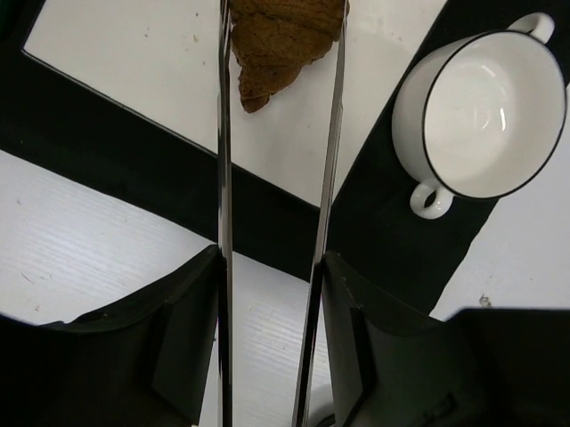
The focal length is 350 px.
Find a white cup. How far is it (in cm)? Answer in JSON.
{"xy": [479, 115], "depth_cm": 26.3}
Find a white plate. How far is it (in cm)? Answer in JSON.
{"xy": [143, 52], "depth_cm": 22.0}
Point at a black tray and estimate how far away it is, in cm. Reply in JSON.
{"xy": [58, 124], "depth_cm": 22.3}
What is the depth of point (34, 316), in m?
0.258
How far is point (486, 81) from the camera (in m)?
0.254
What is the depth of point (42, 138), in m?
0.224
